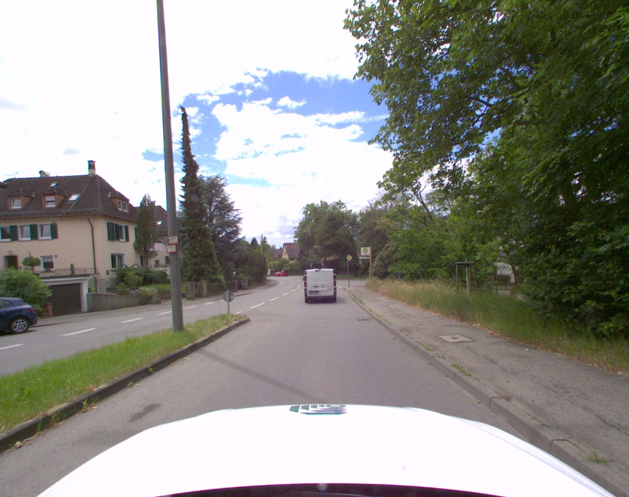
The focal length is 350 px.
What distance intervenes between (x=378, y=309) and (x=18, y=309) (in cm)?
1396

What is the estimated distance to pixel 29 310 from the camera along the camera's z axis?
13.4 metres

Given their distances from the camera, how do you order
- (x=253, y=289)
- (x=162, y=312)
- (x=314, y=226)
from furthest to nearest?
(x=314, y=226)
(x=253, y=289)
(x=162, y=312)

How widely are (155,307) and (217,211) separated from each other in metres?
25.9

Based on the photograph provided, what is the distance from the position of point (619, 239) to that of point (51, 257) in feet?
123

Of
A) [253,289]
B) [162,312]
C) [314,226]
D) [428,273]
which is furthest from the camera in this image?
[314,226]

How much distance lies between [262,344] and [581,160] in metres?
6.89

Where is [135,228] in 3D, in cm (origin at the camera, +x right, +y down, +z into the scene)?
(-1890, -198, 3664)

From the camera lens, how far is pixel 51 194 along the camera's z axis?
31572mm

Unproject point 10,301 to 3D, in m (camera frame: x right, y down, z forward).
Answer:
(-11.59, 2.04, 13.04)

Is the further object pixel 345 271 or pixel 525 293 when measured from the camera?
pixel 345 271

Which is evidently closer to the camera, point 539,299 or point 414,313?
point 539,299

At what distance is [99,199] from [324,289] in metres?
25.2

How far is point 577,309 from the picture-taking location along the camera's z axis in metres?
5.64

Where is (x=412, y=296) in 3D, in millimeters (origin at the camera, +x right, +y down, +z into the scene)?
(4109, 2005, 14394)

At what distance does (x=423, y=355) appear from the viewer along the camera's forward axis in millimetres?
6209

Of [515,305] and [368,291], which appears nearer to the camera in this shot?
[515,305]

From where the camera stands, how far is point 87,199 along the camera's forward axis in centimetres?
3221

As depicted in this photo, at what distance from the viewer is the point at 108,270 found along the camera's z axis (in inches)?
1219

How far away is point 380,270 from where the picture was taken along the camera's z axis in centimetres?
2891

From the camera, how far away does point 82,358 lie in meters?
5.77

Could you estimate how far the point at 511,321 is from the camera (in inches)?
274

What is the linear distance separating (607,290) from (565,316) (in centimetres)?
201
